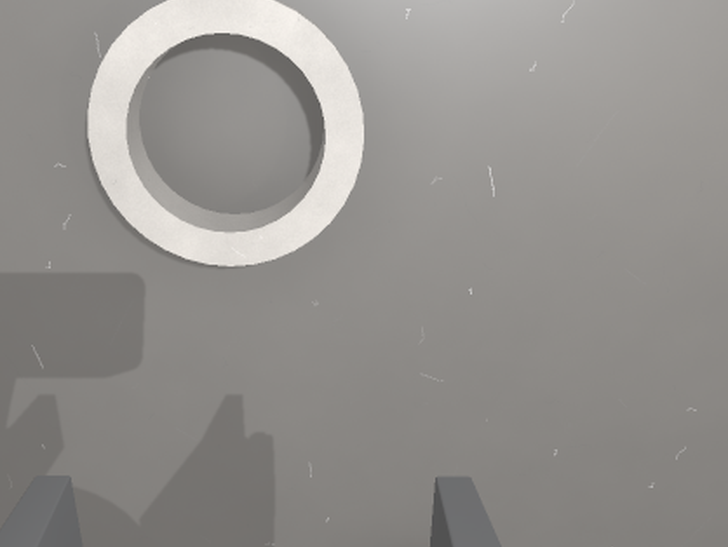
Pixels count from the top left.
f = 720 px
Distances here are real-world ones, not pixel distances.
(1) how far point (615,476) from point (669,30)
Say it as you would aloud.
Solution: two hundred thirteen millimetres
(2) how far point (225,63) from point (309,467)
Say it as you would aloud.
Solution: one hundred ninety-nine millimetres
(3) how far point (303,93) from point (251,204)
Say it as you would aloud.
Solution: fifty-two millimetres
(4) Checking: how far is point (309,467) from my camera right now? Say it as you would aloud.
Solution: three hundred sixty millimetres
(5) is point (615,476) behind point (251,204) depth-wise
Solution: yes
